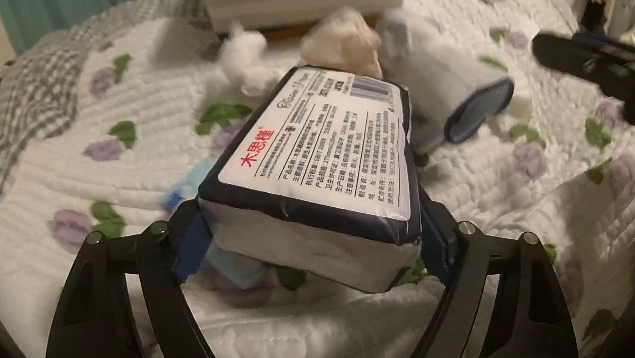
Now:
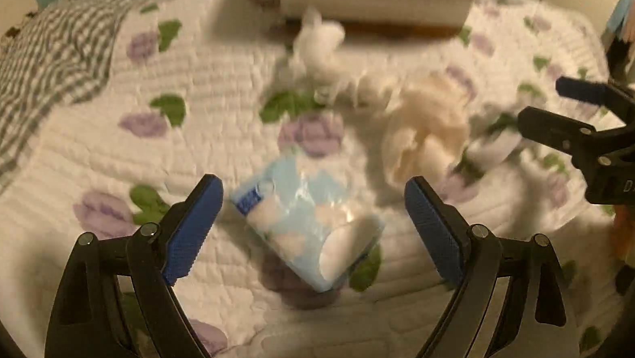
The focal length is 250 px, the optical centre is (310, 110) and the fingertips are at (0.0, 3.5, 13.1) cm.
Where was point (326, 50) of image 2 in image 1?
[245, 60]
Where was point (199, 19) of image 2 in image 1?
[145, 49]
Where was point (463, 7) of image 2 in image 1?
out of view
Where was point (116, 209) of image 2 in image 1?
[80, 223]
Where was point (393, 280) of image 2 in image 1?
[323, 280]
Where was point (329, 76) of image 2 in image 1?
[252, 84]
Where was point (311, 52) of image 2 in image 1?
[231, 64]
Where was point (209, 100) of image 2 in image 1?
[154, 122]
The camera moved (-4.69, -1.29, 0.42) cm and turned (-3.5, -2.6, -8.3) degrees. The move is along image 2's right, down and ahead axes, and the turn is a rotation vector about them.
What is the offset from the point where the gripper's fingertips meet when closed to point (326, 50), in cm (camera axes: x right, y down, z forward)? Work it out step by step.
Match in image 1: (245, 60)
Lens distortion: small
With the camera's turn undone = (245, 60) rotated by (3.5, 2.6, 8.3) degrees = (265, 36)
Parallax in x = 265 - 326 = -61 px
Pixels from centre = 265 - 310 = -45 px
Depth = (focal length * move right - pixels from centre * move ahead) / parallax = (250 * (-4.69) - (-45) * 0.42) / (-61) = (-1172.5 - (-18.9)) / (-61) = -1153.6 / (-61) = 18.9 cm
Right of the camera = (x - centre x) * depth / focal length = (326 - 310) * 18.9 / 250 = 1.2 cm
Down from the camera = (y - centre y) * depth / focal length = (50 - 110) * 18.9 / 250 = -4.5 cm
Offset = (right, down, depth) - fingertips = (1.2, -4.5, 18.9) - (0.0, 3.5, 13.1) = (1.2, -8.0, 5.8) cm
Between the fingers? no
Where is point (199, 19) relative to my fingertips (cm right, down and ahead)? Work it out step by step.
Match in image 1: (145, 49)
Lens distortion: too large to triangulate
Depth ~ 23.1 cm
Right of the camera ~ -11.7 cm
Down from the camera ~ -9.6 cm
Offset = (right, down, depth) - fingertips = (-11.7, -9.6, 23.1) - (0.0, 3.5, 13.1) = (-11.7, -13.1, 10.0) cm
Between the fingers? no
